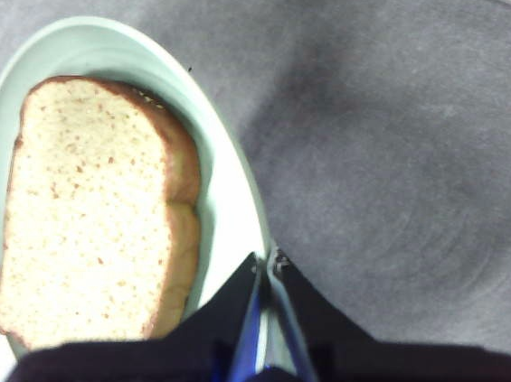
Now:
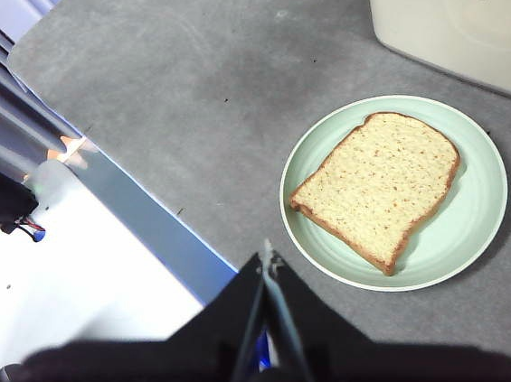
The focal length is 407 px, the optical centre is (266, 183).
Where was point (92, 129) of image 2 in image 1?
hidden
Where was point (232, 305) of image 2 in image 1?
on the gripper
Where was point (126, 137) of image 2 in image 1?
hidden
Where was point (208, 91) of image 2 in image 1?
hidden
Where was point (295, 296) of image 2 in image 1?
on the gripper
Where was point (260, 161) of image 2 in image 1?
hidden
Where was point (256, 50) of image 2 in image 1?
out of view
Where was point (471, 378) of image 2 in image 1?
on the gripper
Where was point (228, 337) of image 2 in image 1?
on the gripper
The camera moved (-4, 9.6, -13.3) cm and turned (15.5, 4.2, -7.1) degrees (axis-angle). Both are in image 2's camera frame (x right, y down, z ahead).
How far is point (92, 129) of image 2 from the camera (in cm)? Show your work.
Same point in image 1: hidden, so can't triangulate
Estimated depth ≈ 57.5 cm
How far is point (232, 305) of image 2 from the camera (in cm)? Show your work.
Same point in image 1: it moves with the camera, so can't triangulate
Estimated depth ≈ 9.3 cm
